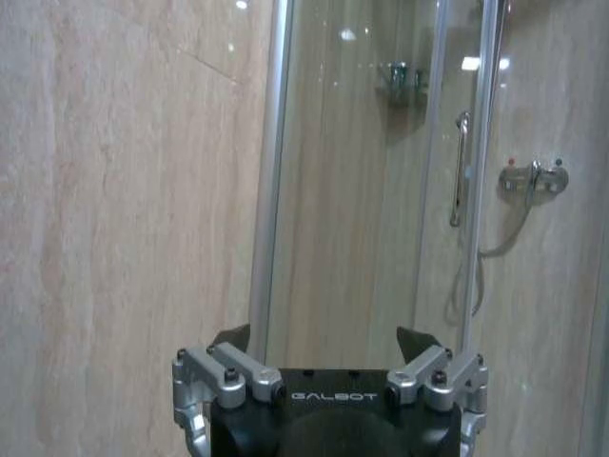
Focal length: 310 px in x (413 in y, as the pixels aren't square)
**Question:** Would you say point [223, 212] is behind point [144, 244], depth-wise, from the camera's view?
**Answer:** Yes.

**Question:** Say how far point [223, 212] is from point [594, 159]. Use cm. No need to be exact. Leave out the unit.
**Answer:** 123

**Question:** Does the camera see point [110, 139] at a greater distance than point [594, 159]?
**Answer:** No.

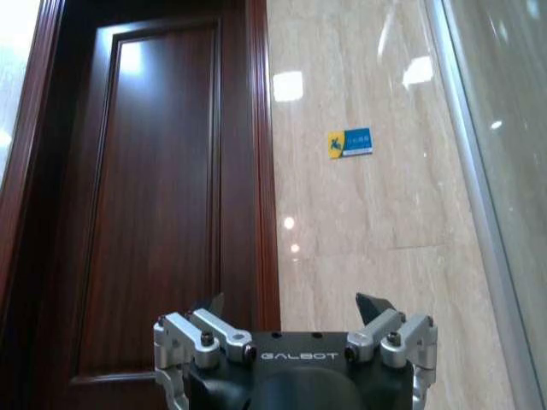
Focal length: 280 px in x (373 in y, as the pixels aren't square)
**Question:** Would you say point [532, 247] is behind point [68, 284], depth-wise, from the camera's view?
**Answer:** No.

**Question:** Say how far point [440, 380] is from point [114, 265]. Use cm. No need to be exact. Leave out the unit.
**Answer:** 95

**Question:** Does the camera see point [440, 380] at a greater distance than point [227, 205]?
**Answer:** No.

